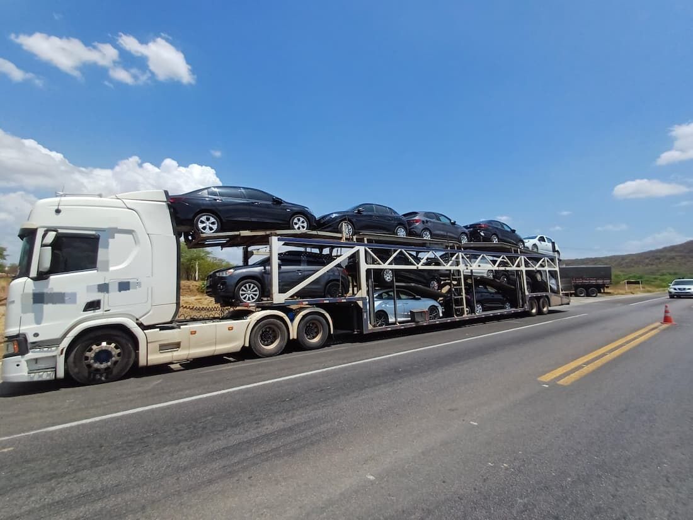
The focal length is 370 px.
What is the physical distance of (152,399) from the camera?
5074 millimetres

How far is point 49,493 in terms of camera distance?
9.01 feet

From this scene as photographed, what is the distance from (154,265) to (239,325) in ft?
6.60

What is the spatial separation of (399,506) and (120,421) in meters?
3.44

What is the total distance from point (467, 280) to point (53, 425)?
41.0ft

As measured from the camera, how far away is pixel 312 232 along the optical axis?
9609mm

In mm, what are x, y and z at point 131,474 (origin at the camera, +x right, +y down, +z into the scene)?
(-1759, 1757, 2994)

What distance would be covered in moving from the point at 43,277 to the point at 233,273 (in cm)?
345

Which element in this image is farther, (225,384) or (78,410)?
(225,384)

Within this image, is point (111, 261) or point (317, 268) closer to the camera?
point (111, 261)

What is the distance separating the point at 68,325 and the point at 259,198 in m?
4.94

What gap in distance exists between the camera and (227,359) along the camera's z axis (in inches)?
314

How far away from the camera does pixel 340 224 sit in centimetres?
1080

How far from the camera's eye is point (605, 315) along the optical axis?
630 inches

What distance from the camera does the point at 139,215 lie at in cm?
675

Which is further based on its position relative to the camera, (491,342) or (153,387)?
(491,342)

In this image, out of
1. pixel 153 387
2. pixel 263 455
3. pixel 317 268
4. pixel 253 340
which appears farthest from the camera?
pixel 317 268

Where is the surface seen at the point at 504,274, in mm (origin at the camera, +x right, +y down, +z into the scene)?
(6972, 638, 16109)

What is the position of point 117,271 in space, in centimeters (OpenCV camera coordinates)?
(-394, 21, 630)

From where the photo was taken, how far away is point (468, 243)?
14.8 meters

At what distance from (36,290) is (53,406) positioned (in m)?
1.84

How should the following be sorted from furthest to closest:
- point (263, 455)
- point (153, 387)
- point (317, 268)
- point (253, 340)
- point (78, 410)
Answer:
point (317, 268) > point (253, 340) > point (153, 387) > point (78, 410) > point (263, 455)

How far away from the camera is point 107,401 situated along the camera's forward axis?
5.00 m
